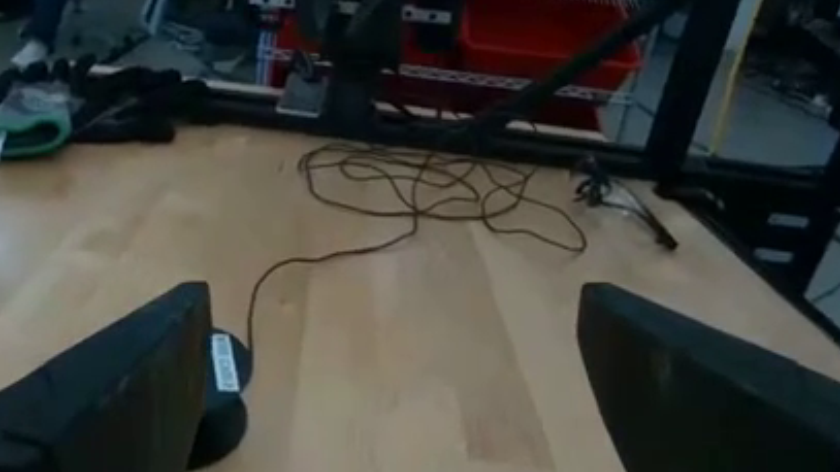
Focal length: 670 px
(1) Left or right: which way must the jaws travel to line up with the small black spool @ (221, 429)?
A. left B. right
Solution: A
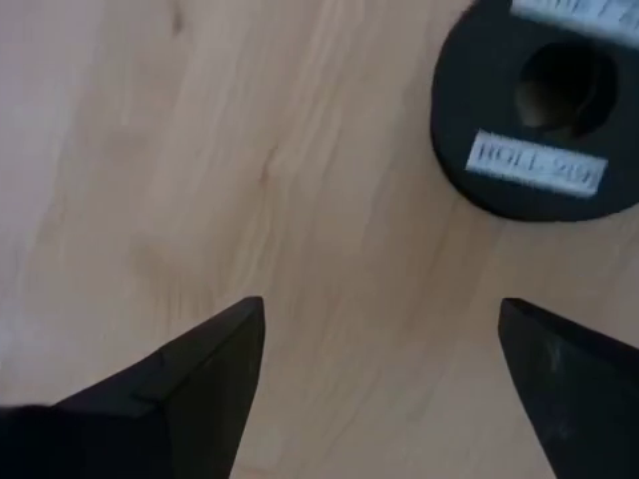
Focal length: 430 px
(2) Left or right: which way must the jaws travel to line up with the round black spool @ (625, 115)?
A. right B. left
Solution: A
